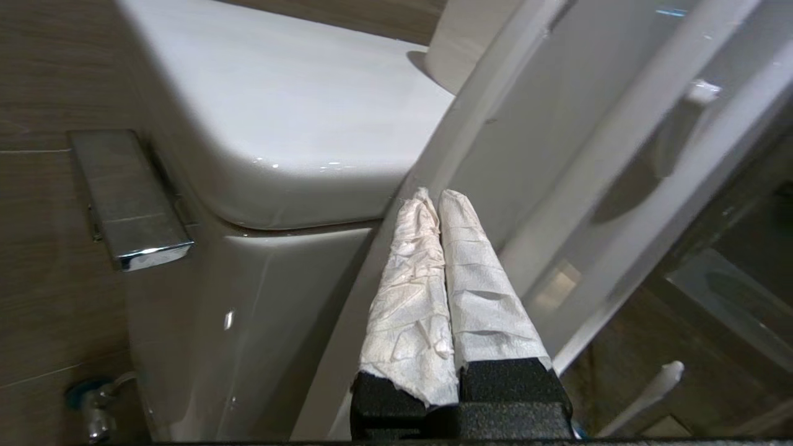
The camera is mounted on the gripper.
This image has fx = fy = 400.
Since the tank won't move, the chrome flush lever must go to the right in the image to meet it.
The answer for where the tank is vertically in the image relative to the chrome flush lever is up.
